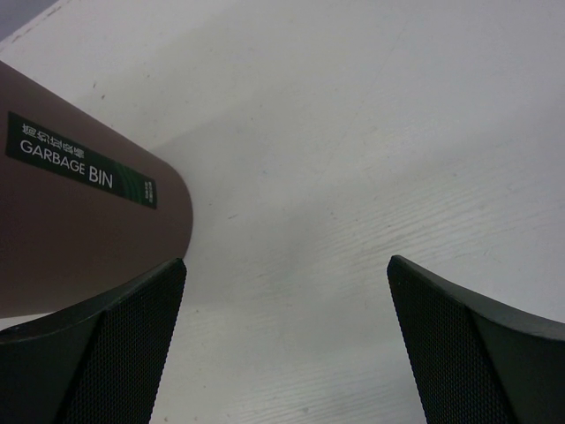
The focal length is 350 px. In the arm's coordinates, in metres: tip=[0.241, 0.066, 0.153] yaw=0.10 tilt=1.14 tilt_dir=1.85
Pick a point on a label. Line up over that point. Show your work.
Label: pixel (33, 145)
Going straight down, the gripper lands at: (354, 278)
Gap right in the picture ≈ -0.141 m
Gap up in the picture ≈ 0.066 m
Picture right, in the arm's axes = (cos(yaw), sin(yaw)) = (cos(0.10), sin(0.10)) = (0.995, 0.100)
Picture up, in the arm's axes = (-sin(yaw), cos(yaw)) = (-0.100, 0.995)
Move = gap right · picture right + gap up · picture up = -0.141 · (0.995, 0.100) + 0.066 · (-0.100, 0.995) = (-0.147, 0.052) m
New position = tip + move = (0.241, 0.066) + (-0.147, 0.052) = (0.094, 0.118) m
Distance to move = √((-0.147)² + 0.052²) = 0.156 m
Already lined up (within 0.02 m)? 0.156 ≥ 0.02, so no
